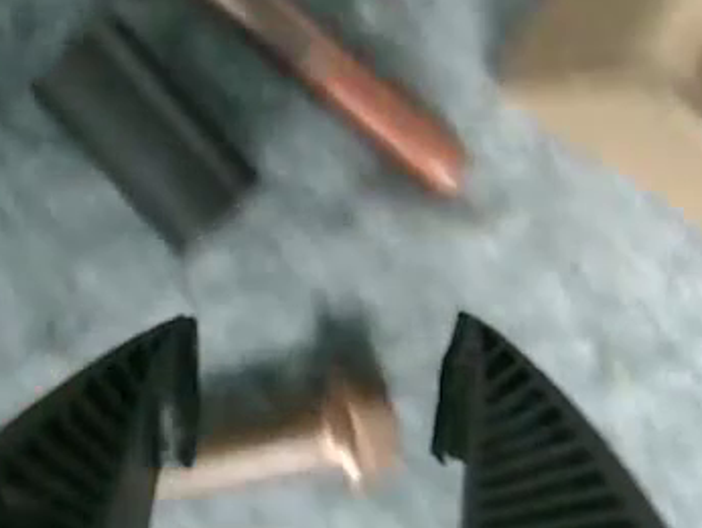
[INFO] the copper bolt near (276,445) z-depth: 6 inches
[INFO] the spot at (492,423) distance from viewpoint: 4 inches
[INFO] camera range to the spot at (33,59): 5 inches
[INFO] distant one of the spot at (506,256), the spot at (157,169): The spot at (506,256)
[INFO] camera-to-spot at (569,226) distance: 6 inches
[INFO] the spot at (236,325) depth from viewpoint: 6 inches
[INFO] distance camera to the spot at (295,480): 6 inches
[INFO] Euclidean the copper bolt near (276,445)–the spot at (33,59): 3 inches
